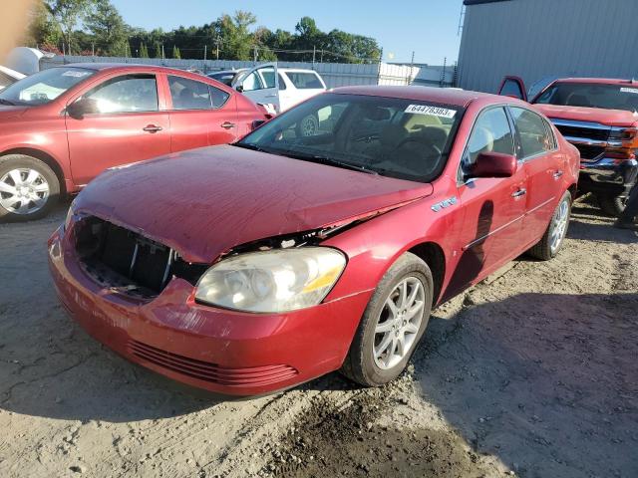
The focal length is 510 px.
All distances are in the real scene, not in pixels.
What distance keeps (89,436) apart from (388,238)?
5.41 feet

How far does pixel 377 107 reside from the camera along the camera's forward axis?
3652 millimetres

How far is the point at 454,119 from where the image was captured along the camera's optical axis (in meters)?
3.40

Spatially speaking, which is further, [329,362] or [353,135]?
[353,135]

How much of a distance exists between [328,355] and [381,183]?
41.5 inches

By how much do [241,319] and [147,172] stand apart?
1339 mm

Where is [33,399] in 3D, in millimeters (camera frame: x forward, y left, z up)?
(2490, 1389, -783)

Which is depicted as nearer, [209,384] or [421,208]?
[209,384]

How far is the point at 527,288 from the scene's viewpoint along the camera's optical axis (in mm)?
4391

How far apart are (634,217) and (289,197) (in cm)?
553

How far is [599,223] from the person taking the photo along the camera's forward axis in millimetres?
6727

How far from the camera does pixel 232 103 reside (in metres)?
6.73

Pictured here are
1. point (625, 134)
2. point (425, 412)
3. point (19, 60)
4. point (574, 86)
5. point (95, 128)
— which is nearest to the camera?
point (425, 412)

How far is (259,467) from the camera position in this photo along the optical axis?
7.19 ft

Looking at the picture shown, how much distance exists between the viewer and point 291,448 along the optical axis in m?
2.31

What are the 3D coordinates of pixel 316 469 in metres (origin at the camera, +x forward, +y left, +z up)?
(2.20, 0.01, -0.99)

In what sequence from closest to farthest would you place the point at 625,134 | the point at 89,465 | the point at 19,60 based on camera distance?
the point at 89,465, the point at 625,134, the point at 19,60

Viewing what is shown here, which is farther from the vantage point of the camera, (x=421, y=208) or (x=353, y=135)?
(x=353, y=135)

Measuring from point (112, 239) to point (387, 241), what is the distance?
1409mm

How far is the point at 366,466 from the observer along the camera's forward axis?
2.24m

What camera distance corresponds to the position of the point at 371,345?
8.39 ft

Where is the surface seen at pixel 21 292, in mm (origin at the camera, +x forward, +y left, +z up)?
(3508, 2038, -365)

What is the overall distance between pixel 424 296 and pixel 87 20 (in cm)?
5811
